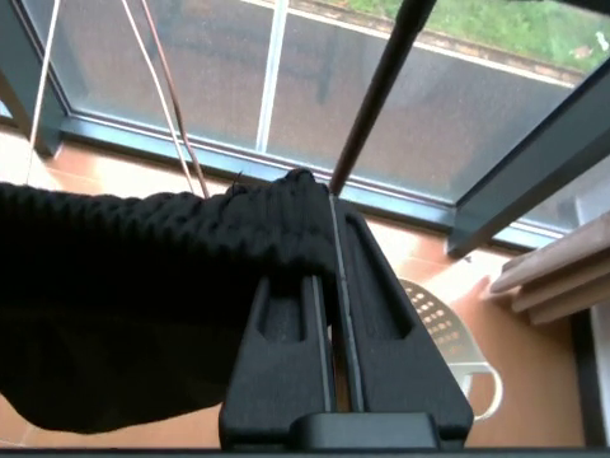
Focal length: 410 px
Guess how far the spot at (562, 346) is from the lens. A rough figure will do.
1455 mm
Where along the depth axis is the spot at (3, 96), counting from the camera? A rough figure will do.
1160 mm
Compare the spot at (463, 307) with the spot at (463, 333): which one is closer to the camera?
the spot at (463, 333)
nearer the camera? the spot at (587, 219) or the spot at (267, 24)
the spot at (267, 24)
